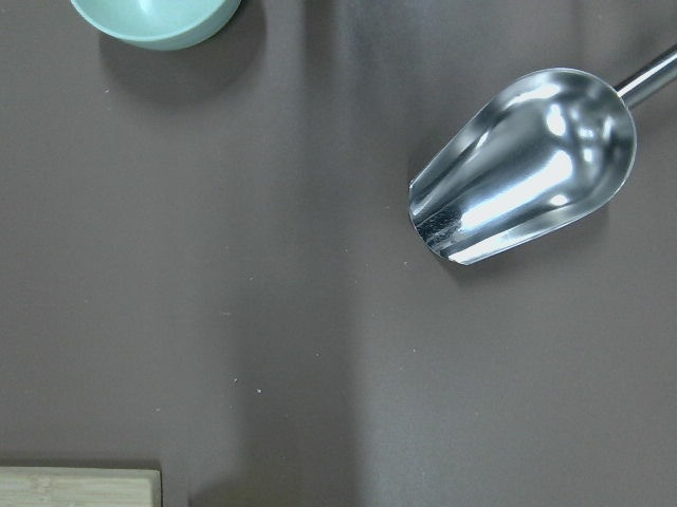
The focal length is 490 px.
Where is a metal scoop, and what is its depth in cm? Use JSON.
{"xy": [544, 155], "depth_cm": 32.4}
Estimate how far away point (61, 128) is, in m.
0.391
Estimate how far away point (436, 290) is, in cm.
35.6
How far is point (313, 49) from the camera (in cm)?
37.4
